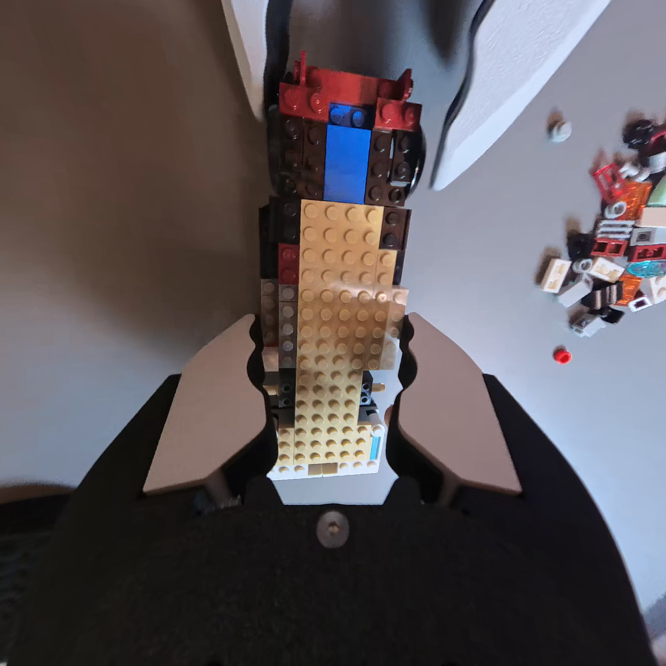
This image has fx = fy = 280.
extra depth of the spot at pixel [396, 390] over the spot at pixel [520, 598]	12.3 centimetres.
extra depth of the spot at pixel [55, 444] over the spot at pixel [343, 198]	5.9 centimetres.
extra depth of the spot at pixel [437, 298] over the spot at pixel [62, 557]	9.8 centimetres.
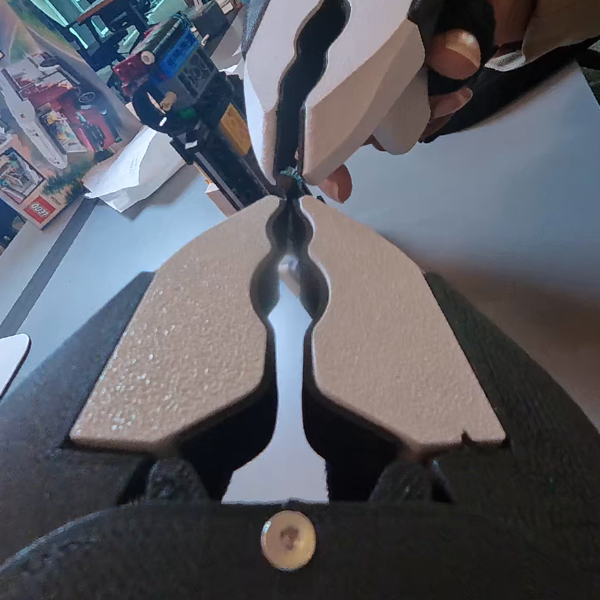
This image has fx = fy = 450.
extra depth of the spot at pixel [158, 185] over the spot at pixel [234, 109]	28.9 centimetres.
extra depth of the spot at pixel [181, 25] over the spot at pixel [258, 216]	8.8 centimetres.
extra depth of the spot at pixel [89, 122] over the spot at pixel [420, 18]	50.3 centimetres.
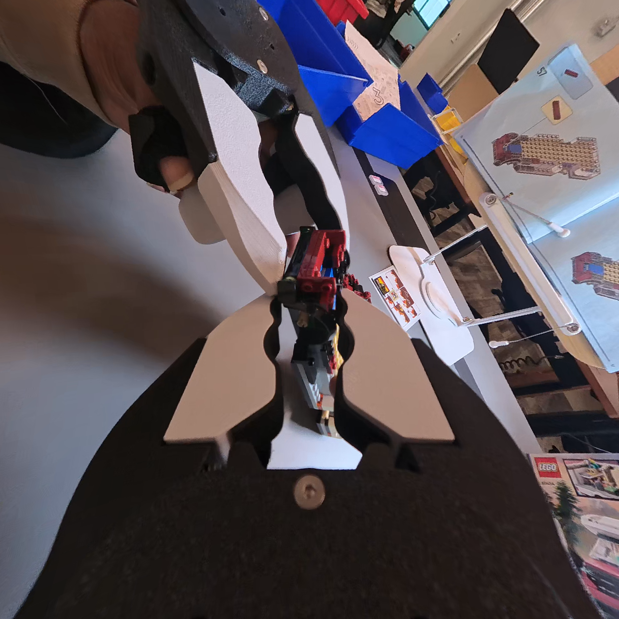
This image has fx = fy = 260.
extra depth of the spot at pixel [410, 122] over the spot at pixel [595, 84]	24.9 centimetres.
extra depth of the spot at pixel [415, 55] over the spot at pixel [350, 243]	348.4 centimetres.
